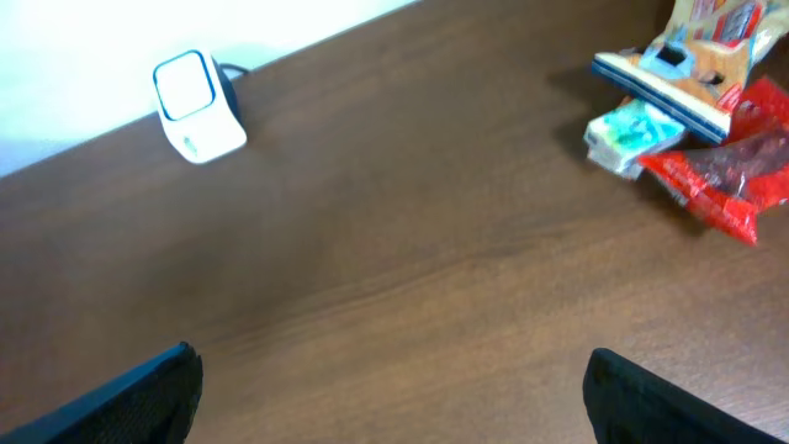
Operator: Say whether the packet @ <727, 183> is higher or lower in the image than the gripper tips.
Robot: higher
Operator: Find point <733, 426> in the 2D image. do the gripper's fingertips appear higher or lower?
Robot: higher
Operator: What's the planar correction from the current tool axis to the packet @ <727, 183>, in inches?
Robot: 10.9 inches right; 1.4 inches down
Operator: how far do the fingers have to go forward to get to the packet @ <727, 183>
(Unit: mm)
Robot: approximately 241 millimeters
